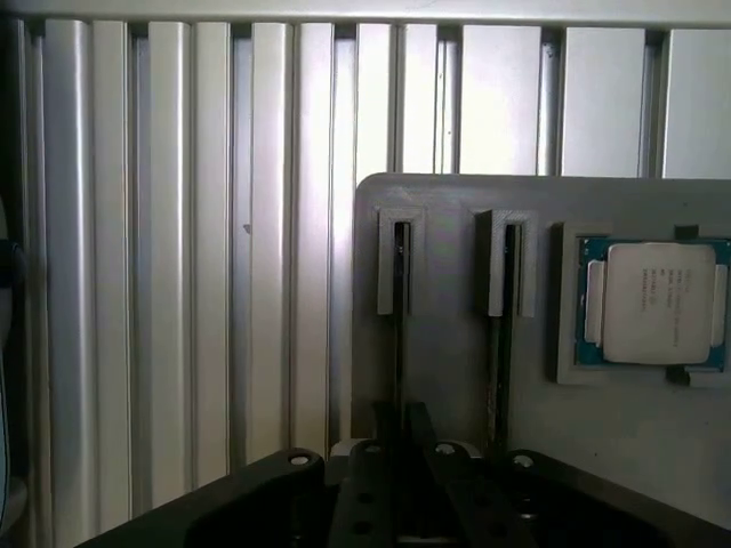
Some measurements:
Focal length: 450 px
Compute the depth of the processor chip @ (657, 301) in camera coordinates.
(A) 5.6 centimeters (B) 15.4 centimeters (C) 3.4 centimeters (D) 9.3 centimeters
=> (B)
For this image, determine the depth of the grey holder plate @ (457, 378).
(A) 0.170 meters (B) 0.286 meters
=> (A)
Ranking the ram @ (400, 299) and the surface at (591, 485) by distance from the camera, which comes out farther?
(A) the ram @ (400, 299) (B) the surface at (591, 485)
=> (A)
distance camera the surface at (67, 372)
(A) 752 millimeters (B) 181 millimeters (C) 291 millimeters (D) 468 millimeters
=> (B)
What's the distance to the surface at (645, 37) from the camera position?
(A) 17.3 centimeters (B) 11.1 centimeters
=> (A)
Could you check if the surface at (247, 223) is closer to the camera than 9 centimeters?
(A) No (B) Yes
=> (A)
